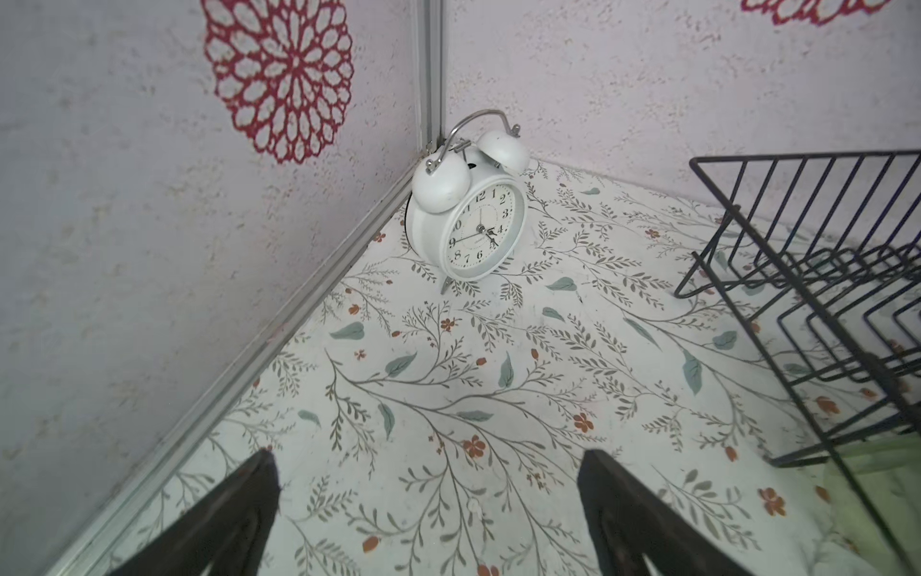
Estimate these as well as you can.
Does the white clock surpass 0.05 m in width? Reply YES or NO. YES.
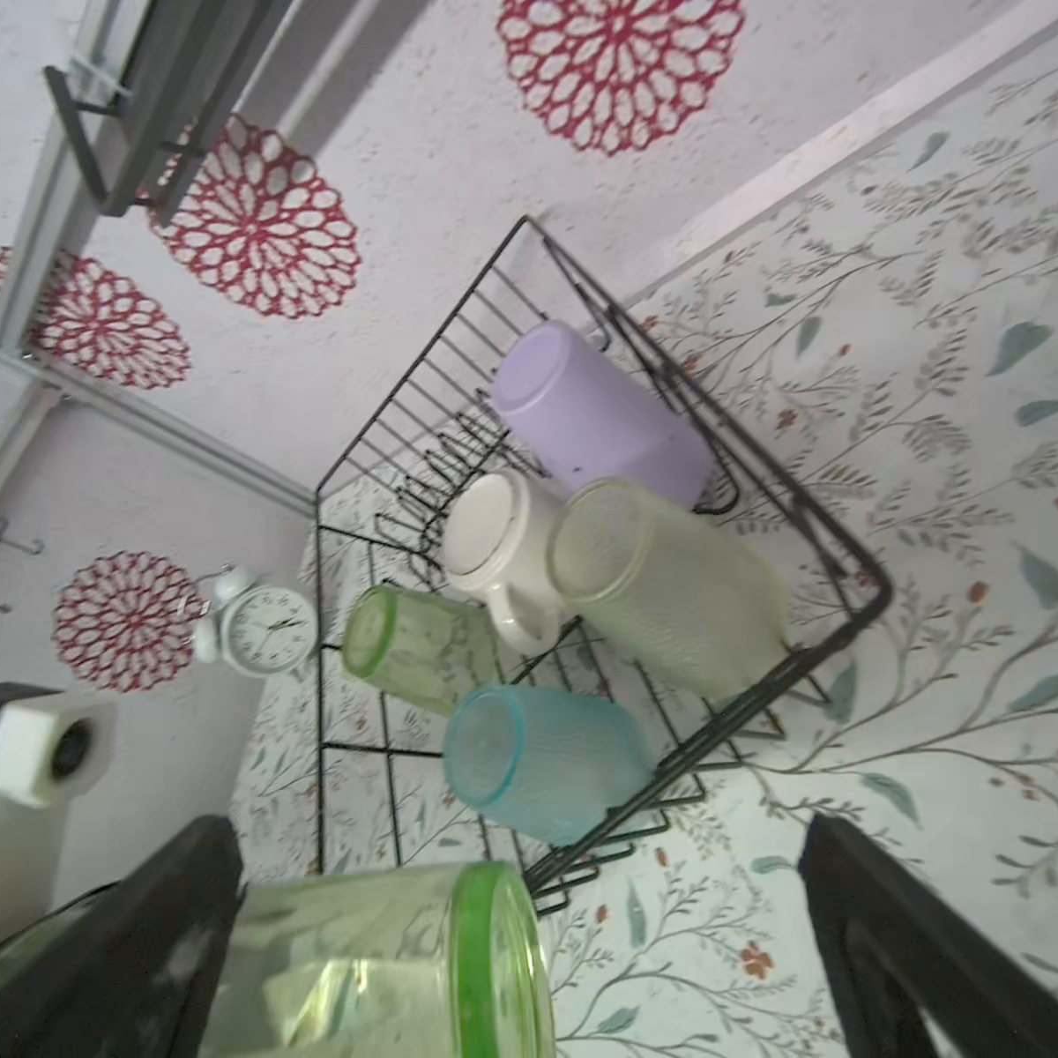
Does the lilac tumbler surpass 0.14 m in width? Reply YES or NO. NO.
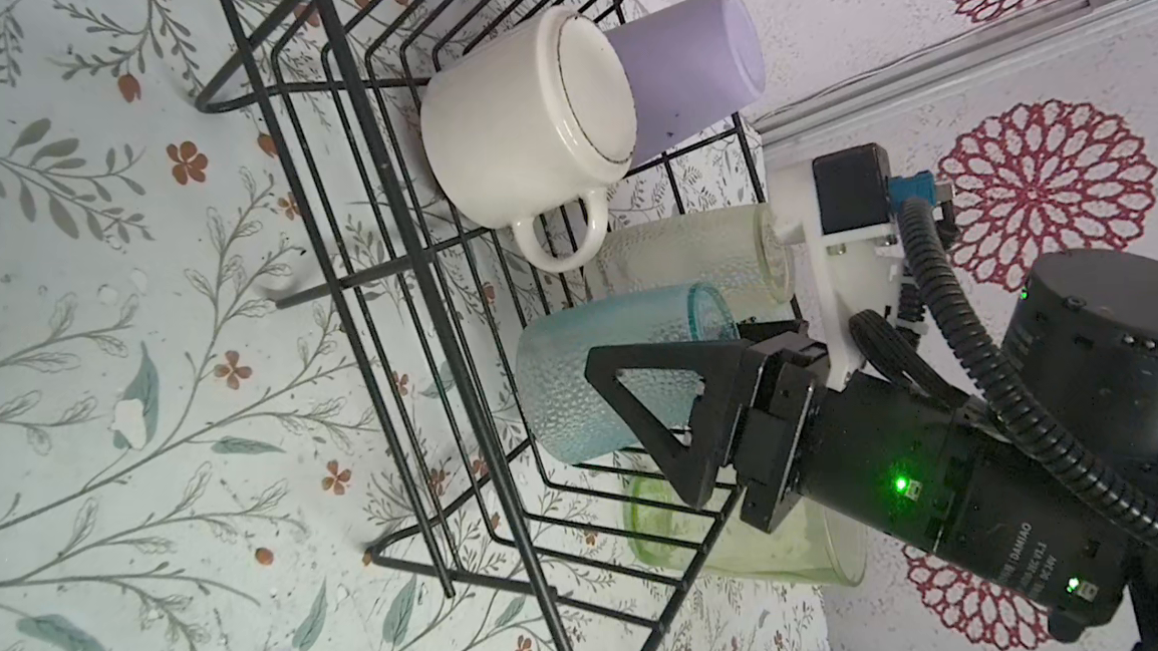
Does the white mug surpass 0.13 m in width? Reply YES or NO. NO.
